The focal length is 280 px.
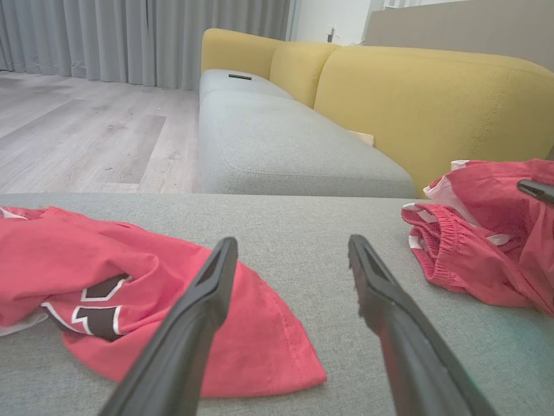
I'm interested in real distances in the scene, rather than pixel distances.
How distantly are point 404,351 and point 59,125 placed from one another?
7.125 ft

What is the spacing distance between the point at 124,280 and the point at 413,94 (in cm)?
96.7

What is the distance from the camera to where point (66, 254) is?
19.9cm

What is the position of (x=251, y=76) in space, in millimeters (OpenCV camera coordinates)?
(-186, -989, 2172)

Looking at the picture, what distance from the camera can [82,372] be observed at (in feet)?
0.587

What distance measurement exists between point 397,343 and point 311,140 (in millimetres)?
788

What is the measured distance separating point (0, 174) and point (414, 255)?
1.498 metres

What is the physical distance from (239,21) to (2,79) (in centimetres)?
237.8

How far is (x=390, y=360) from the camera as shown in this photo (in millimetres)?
68

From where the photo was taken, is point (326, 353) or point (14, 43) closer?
point (326, 353)

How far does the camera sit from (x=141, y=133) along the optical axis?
1.803 metres

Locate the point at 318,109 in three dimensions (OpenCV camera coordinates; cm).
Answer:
(23.7, -55.3, 160.1)

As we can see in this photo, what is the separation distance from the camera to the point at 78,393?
0.551ft

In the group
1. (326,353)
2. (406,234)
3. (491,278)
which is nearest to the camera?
(326,353)

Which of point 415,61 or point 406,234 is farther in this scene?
point 415,61

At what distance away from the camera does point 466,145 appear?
27.79 inches

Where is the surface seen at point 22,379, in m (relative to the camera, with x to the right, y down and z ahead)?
(-0.160, 0.107, 0.170)

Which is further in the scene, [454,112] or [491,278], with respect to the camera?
[454,112]

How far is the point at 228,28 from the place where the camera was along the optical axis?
3.261 metres

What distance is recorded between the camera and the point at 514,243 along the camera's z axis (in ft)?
0.912

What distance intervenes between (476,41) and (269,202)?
1125mm

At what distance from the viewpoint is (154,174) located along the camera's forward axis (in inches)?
51.74

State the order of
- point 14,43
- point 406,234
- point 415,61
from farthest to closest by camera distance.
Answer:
point 14,43 → point 415,61 → point 406,234
